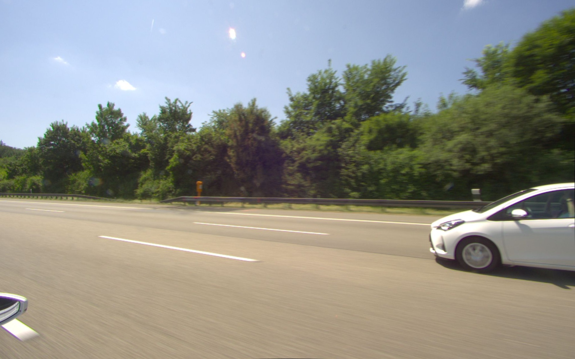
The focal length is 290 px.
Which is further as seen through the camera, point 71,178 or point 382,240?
point 71,178

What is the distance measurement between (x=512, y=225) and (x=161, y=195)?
113 feet

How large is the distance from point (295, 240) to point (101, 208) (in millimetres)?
17669

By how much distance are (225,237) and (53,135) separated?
56868 mm

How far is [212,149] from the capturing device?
102ft

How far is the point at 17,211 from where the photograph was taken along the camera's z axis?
59.8 feet

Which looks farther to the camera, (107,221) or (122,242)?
(107,221)

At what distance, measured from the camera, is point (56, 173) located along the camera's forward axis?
166ft

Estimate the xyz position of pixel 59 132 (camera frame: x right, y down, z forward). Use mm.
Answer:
(-39554, -8825, 50981)

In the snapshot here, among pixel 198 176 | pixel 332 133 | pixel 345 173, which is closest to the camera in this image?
pixel 345 173

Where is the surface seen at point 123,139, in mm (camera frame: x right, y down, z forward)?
(-23606, -6272, 42277)

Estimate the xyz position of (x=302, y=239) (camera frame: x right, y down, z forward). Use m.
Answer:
(0.41, 1.48, 8.34)

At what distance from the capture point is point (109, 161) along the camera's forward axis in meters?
40.4

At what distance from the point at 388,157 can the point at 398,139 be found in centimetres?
200

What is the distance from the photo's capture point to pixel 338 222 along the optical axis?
12.0 metres

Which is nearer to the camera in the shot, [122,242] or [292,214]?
[122,242]

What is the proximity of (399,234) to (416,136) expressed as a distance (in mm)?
17597

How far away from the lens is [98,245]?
7.57 meters

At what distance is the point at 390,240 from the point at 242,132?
23087mm

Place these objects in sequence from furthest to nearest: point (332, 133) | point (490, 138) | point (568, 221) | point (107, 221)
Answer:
point (332, 133)
point (490, 138)
point (107, 221)
point (568, 221)

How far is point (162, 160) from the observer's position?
3793 cm

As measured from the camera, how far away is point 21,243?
786 centimetres

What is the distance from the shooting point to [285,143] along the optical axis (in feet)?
95.6
